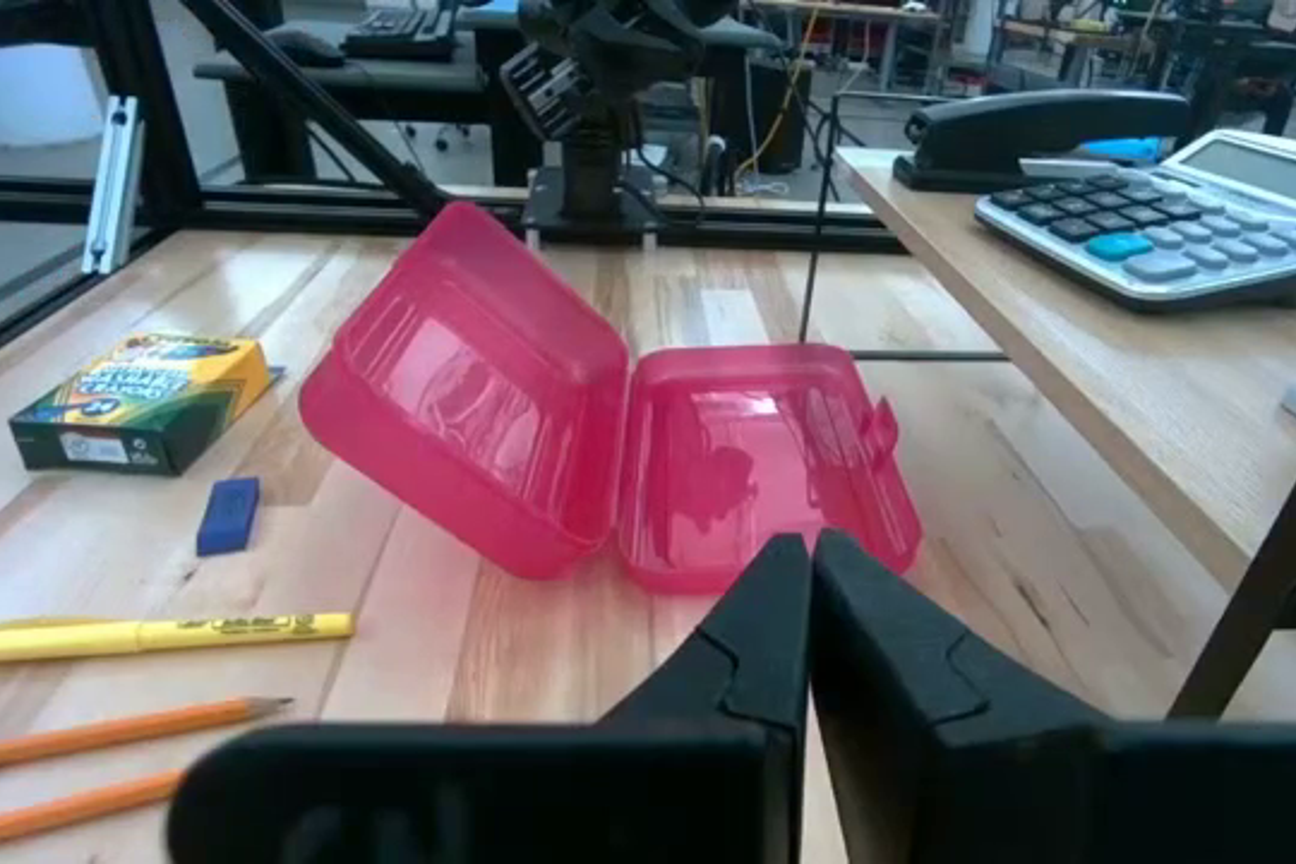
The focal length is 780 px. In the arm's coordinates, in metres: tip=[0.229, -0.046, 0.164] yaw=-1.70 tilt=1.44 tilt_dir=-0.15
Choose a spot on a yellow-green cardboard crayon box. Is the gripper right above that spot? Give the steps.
Yellow-green cardboard crayon box: pixel (145, 406)
Going straight down, the gripper lands: below the picture
Gap right in the picture ~ -0.298 m
Gap up in the picture ~ 0.265 m
Picture right, in the arm's axes = (cos(yaw), sin(yaw)) = (cos(-1.70), sin(-1.70)) = (-0.129, -0.992)
Picture up, in the arm's axes = (-sin(yaw), cos(yaw)) = (0.992, -0.129)
Move = gap right * picture right + gap up * picture up = -0.298 * (-0.129, -0.992) + 0.265 * (0.992, -0.129) = (0.301, 0.261) m
Target = tip + move = (0.229, -0.046) + (0.301, 0.261) = (0.530, 0.215) m
Distance to move = sqrt(0.301**2 + 0.261**2) = 0.398 m
Lined up (within 0.02 m)? 0.398 >= 0.02, so no
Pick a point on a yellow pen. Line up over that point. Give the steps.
Yellow pen: pixel (30, 639)
Going straight down, the gripper lands: below the picture
Gap right in the picture ~ -0.266 m
Gap up in the picture ~ 0.137 m
Picture right, in the arm's axes = (cos(yaw), sin(yaw)) = (cos(-1.70), sin(-1.70)) = (-0.129, -0.992)
Picture up, in the arm's axes = (-sin(yaw), cos(yaw)) = (0.992, -0.129)
Move = gap right * picture right + gap up * picture up = -0.266 * (-0.129, -0.992) + 0.137 * (0.992, -0.129) = (0.170, 0.246) m
Target = tip + move = (0.229, -0.046) + (0.170, 0.246) = (0.399, 0.200) m
Distance to move = sqrt(0.170**2 + 0.246**2) = 0.299 m
Lined up to begin with (within 0.02 m)? 0.299 >= 0.02, so no
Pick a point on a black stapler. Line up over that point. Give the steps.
Black stapler: pixel (978, 133)
Going straight down, the gripper lands: below the picture
Gap right in the picture ~ 0.119 m
Gap up in the picture ~ 0.347 m
Picture right, in the arm's axes = (cos(yaw), sin(yaw)) = (cos(-1.70), sin(-1.70)) = (-0.129, -0.992)
Picture up, in the arm's axes = (-sin(yaw), cos(yaw)) = (0.992, -0.129)
Move = gap right * picture right + gap up * picture up = 0.119 * (-0.129, -0.992) + 0.347 * (0.992, -0.129) = (0.329, -0.163) m
Target = tip + move = (0.229, -0.046) + (0.329, -0.163) = (0.558, -0.209) m
Distance to move = sqrt(0.329**2 + (-0.163)**2) = 0.367 m
Lined up to begin with (within 0.02 m)? 0.367 >= 0.02, so no
